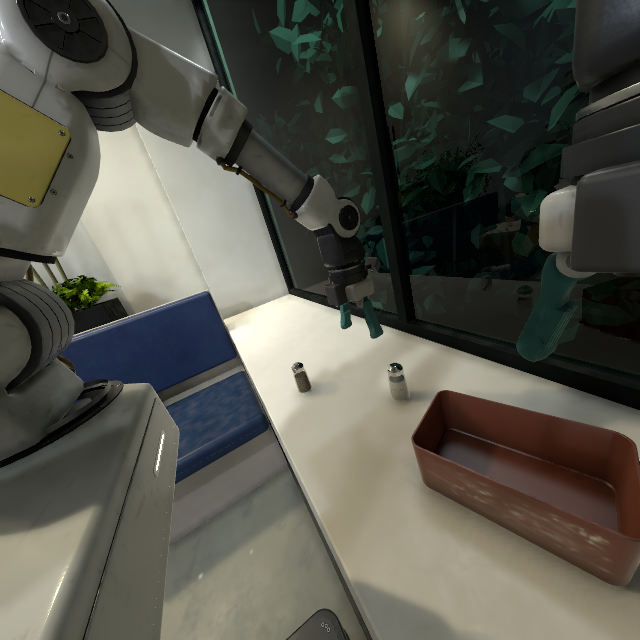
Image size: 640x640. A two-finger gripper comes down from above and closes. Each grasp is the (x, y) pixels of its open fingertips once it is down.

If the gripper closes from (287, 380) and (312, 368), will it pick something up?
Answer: Yes

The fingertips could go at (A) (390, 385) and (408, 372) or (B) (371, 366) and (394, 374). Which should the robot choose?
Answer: A

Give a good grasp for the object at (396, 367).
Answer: [[384, 372], [409, 382]]

